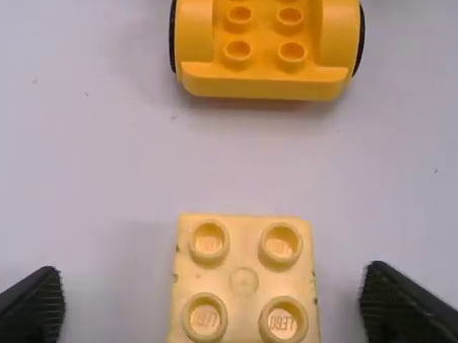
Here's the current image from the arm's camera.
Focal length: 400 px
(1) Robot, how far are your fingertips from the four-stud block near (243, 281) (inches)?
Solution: 0.5 inches
